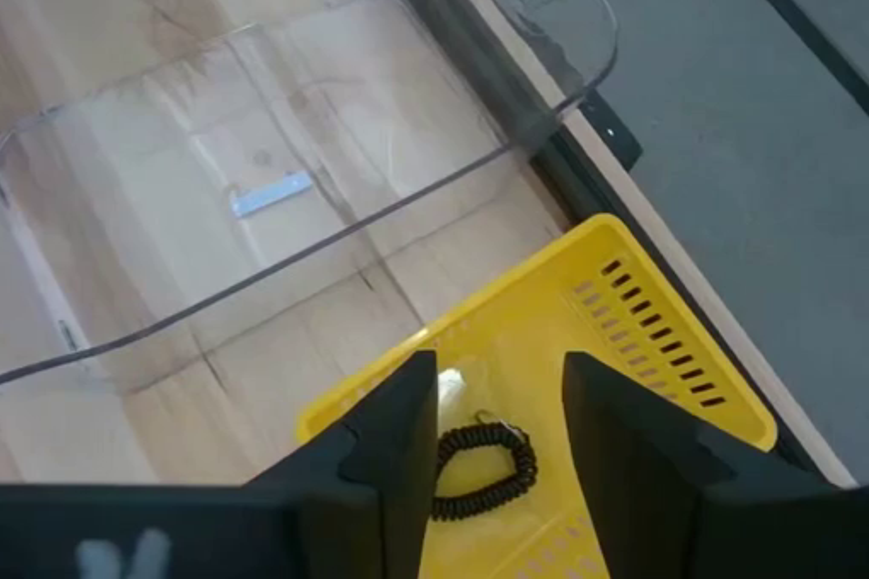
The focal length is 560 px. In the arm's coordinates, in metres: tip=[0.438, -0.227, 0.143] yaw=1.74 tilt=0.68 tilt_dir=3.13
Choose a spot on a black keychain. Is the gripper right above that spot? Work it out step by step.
Black keychain: pixel (481, 467)
Going straight down, the gripper lands at: (425, 415)
Gap right in the picture ≈ 0.025 m
Gap up in the picture ≈ -0.022 m
Picture right, in the arm's axes = (cos(yaw), sin(yaw)) = (cos(1.74), sin(1.74)) = (-0.168, 0.986)
Picture up, in the arm's axes = (-sin(yaw), cos(yaw)) = (-0.986, -0.168)
Move = gap right * picture right + gap up * picture up = 0.025 * (-0.168, 0.986) + (-0.022) * (-0.986, -0.168) = (0.017, 0.028) m
New position = tip + move = (0.438, -0.227) + (0.017, 0.028) = (0.455, -0.199) m
Length of the move = sqrt(0.017^2 + 0.028^2) = 0.033 m
Lined up (within 0.02 m)? 0.033 >= 0.02, so no
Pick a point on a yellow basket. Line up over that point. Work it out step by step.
Yellow basket: pixel (634, 331)
Going straight down, the gripper lands at: (425, 415)
Gap right in the picture ≈ 0.090 m
Gap up in the picture ≈ 0.035 m
Picture right, in the arm's axes = (cos(yaw), sin(yaw)) = (cos(1.74), sin(1.74)) = (-0.168, 0.986)
Picture up, in the arm's axes = (-sin(yaw), cos(yaw)) = (-0.986, -0.168)
Move = gap right * picture right + gap up * picture up = 0.090 * (-0.168, 0.986) + 0.035 * (-0.986, -0.168) = (-0.050, 0.083) m
New position = tip + move = (0.438, -0.227) + (-0.050, 0.083) = (0.388, -0.144) m
Length of the move = sqrt((-0.050)^2 + 0.083^2) = 0.097 m
Lined up before moving (within 0.02 m)? 0.097 >= 0.02, so no
